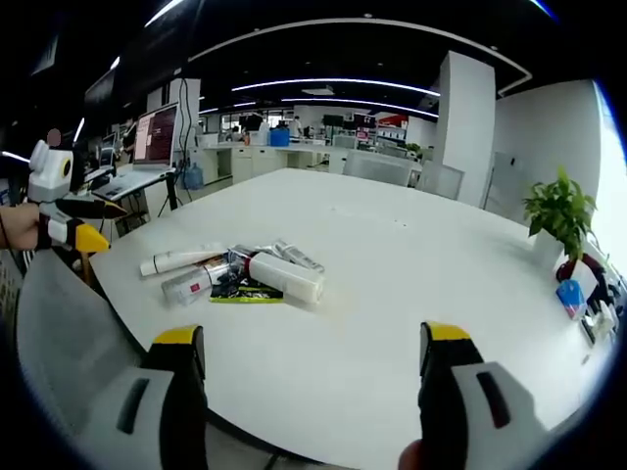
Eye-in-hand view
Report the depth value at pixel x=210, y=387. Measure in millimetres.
161 millimetres

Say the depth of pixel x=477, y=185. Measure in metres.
1.975 metres

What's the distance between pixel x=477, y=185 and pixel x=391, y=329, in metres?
2.775 metres

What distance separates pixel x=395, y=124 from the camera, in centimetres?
485.3 centimetres

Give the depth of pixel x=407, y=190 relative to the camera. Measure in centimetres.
99.4 centimetres

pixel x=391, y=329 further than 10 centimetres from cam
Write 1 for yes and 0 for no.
1

